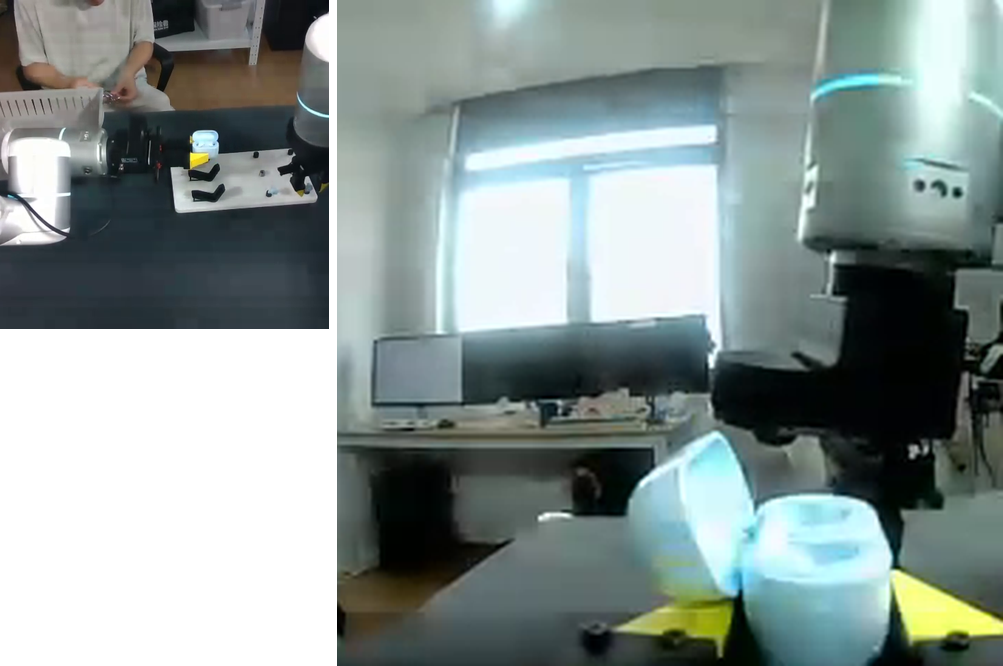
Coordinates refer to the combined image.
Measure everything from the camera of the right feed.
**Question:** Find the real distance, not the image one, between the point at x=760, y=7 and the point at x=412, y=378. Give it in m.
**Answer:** about 2.38 m

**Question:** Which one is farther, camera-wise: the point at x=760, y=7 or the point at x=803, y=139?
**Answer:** the point at x=803, y=139

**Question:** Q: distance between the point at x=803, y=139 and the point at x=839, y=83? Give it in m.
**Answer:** about 2.79 m

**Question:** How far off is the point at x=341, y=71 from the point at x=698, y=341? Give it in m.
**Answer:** about 2.37 m

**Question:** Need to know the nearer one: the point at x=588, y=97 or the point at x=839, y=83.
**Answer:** the point at x=839, y=83

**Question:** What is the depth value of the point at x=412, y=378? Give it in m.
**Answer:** about 2.75 m

